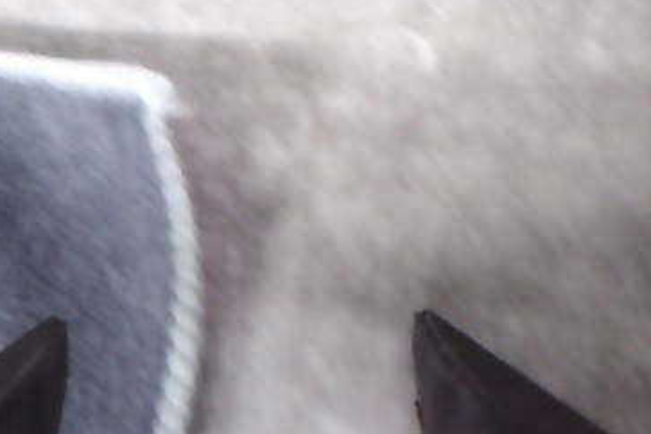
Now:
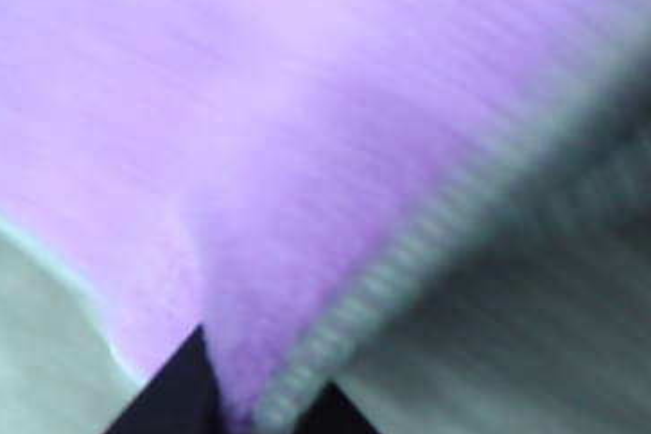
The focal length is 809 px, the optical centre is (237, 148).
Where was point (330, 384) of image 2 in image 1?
on the gripper
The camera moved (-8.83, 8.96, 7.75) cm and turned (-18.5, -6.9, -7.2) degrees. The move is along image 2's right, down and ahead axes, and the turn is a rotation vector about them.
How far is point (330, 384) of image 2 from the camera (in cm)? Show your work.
Same point in image 1: it moves with the camera, so can't triangulate
Depth by eye: about 9.9 cm
